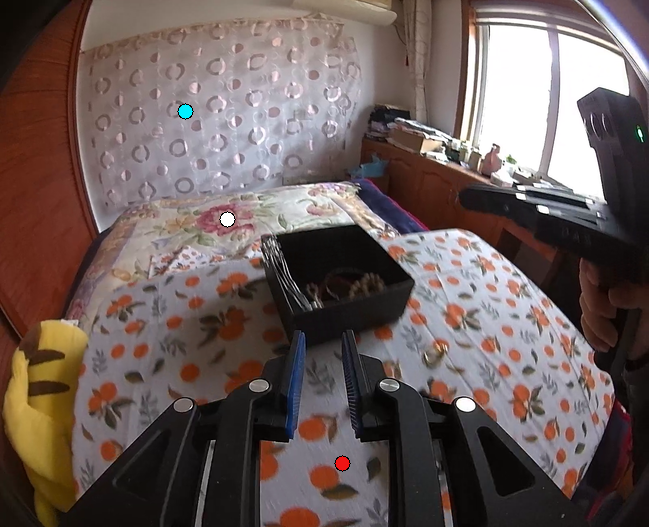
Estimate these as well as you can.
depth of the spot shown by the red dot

15.0 centimetres

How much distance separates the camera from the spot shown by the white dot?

103.6 centimetres

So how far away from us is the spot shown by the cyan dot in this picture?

135.4 centimetres

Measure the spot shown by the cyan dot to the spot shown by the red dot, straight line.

211.4 centimetres

